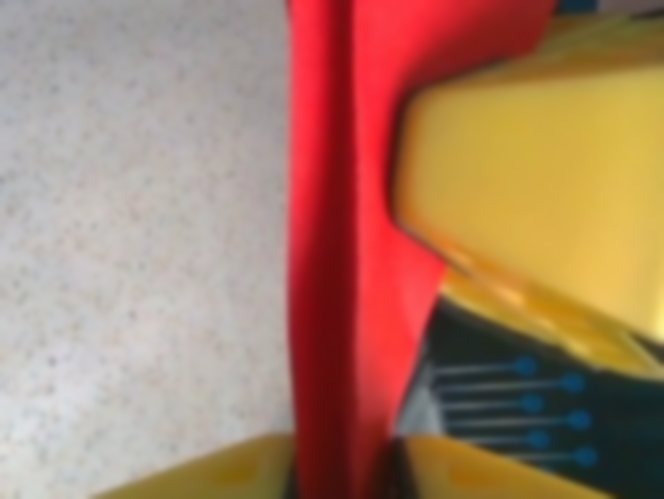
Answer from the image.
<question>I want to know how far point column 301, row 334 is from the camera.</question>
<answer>about 3.2 in</answer>
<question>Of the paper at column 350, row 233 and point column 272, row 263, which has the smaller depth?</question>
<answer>the paper at column 350, row 233</answer>
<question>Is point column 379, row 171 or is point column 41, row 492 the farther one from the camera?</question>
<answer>point column 41, row 492</answer>
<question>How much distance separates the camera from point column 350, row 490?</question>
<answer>about 3.3 in</answer>
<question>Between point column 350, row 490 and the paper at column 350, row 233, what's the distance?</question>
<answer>about 1.1 in</answer>
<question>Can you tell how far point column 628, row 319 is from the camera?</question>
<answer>about 3.5 in</answer>
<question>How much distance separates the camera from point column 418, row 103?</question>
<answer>about 3.3 in</answer>
